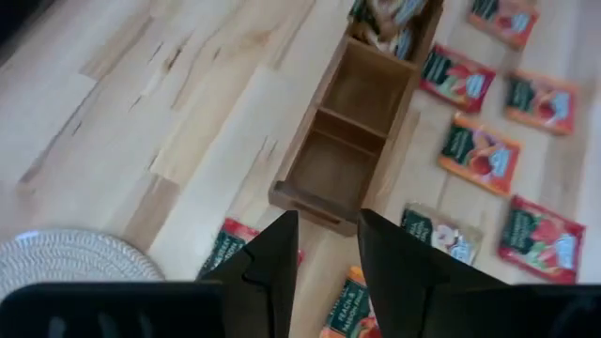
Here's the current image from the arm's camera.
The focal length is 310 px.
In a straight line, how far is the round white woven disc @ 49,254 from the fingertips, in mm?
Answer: Distance is 255 mm.
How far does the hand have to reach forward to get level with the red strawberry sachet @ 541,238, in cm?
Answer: Still 14.9 cm.
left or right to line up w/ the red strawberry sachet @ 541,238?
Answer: Right, as far as I can tell.
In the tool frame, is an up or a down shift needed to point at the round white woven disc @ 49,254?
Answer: Go down.
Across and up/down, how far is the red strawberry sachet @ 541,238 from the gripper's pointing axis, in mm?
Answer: Go 214 mm right and 101 mm down.
